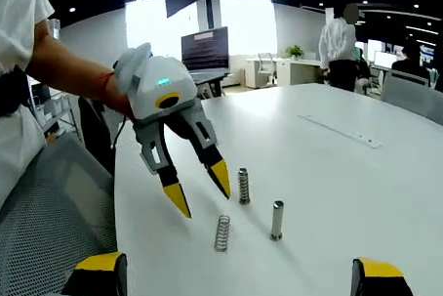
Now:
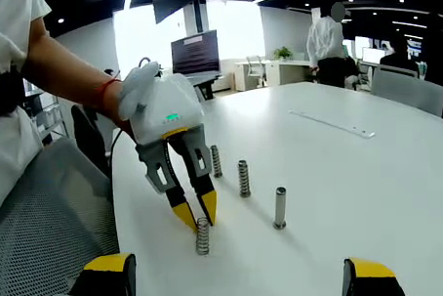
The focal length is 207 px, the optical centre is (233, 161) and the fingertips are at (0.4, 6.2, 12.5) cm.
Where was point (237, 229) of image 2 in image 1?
[235, 235]
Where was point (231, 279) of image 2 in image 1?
[228, 283]
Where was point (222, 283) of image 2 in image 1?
[218, 286]
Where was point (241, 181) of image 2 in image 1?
[241, 188]
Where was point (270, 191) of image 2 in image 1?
[269, 203]
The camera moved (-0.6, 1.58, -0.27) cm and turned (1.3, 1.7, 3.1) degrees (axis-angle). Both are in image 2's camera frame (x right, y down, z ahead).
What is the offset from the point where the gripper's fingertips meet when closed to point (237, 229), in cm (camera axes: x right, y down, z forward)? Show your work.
In image 1: (235, 235)
Lens distortion: too large to triangulate
Estimated depth ≈ 26.0 cm
Right of the camera ≈ 0.5 cm
Down from the camera ≈ 8.8 cm
Offset = (right, down, depth) − fingertips = (0.5, 8.8, 26.0) − (0.4, 6.2, 12.5) = (0.1, 2.6, 13.5) cm
Between the fingers? no
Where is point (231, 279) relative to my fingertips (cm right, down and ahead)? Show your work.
In image 1: (228, 283)
Lens distortion: too large to triangulate
Estimated depth ≈ 19.5 cm
Right of the camera ≈ -0.2 cm
Down from the camera ≈ 12.6 cm
Offset = (right, down, depth) − fingertips = (-0.2, 12.6, 19.5) − (0.4, 6.2, 12.5) = (-0.6, 6.4, 7.0) cm
Between the fingers? no
